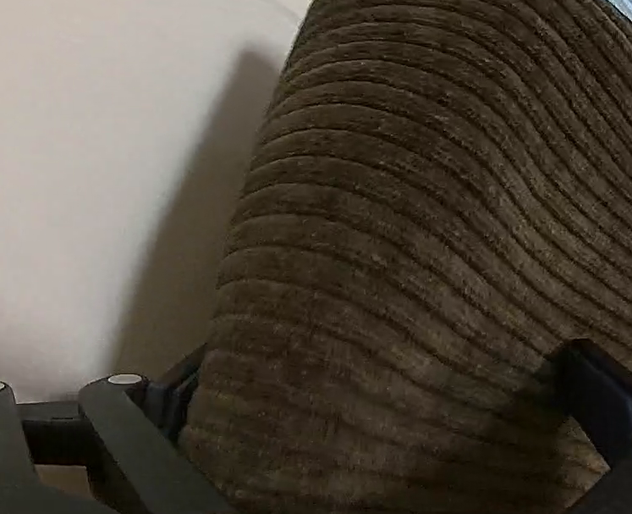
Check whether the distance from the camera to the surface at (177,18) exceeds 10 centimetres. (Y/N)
Y.
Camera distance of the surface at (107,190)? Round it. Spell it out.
Eighteen centimetres.
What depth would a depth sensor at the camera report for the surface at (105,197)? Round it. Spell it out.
Eighteen centimetres.
